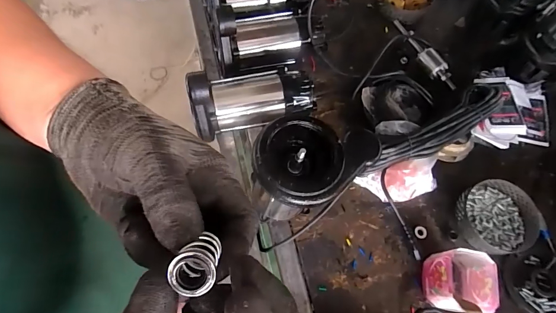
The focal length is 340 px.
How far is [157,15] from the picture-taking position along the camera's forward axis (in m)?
1.861

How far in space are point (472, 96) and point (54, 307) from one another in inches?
28.63

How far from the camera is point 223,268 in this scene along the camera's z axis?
7.32 inches

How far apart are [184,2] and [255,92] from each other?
144.7 cm

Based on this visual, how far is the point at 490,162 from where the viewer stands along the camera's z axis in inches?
27.35

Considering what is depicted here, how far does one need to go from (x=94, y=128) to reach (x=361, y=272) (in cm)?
52.7

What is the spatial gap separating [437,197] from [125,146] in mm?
634

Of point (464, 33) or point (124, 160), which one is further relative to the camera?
point (464, 33)

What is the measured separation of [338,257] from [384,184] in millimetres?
159

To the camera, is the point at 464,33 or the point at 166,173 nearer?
the point at 166,173

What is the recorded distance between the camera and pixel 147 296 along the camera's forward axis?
0.510 ft

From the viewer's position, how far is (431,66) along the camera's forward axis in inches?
29.21

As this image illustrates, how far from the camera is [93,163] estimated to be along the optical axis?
199mm

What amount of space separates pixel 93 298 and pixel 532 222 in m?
0.708

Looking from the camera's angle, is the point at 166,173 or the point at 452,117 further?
the point at 452,117

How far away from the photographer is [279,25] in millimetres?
702

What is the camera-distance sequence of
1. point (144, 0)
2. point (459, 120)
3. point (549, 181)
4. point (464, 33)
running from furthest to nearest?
point (144, 0) → point (464, 33) → point (549, 181) → point (459, 120)

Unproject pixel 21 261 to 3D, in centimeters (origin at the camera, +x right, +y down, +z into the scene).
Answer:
(-16.9, 6.9, 22.2)

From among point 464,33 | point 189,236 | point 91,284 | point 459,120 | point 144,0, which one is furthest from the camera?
point 144,0

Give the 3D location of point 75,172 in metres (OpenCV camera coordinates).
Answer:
(-0.133, 0.010, 0.221)

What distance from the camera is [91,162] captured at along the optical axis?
199 millimetres

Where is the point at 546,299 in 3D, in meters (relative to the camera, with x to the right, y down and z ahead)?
(0.471, 0.250, 0.589)

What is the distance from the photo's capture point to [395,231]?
63.4 cm
